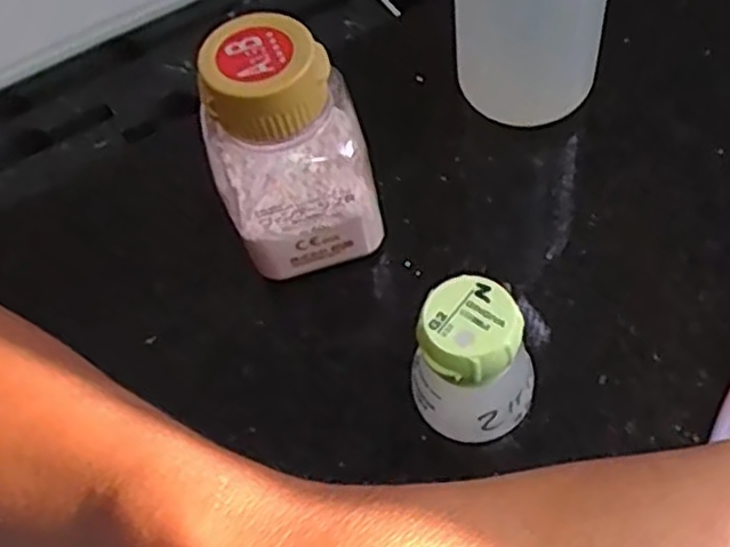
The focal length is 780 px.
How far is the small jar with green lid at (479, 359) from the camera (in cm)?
20.1
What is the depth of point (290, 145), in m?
0.201
